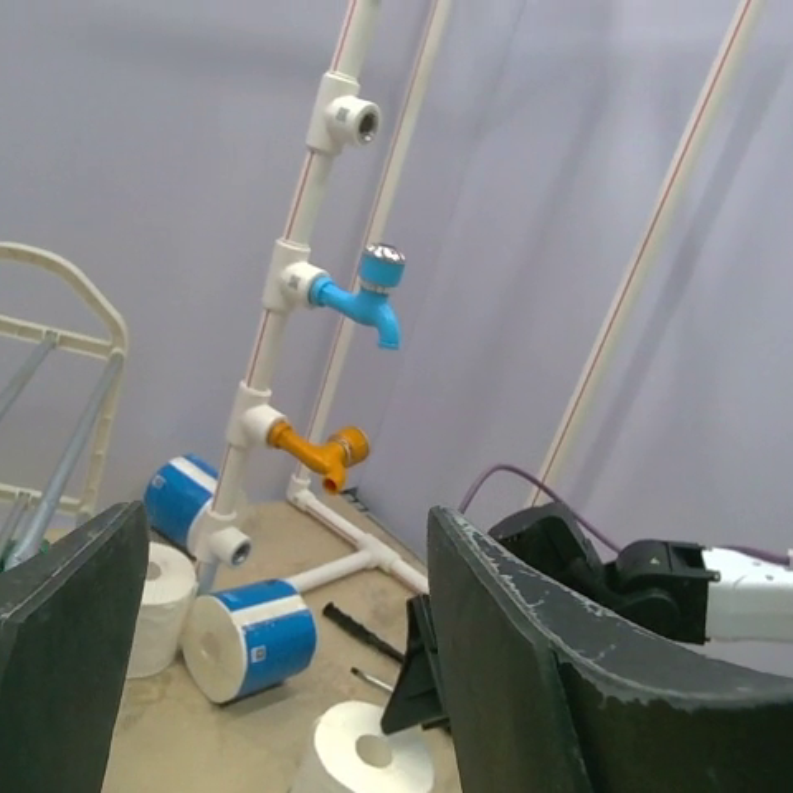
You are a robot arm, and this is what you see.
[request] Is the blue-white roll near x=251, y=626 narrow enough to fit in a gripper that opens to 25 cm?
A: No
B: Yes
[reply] B
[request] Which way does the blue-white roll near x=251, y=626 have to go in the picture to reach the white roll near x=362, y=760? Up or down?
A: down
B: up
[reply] A
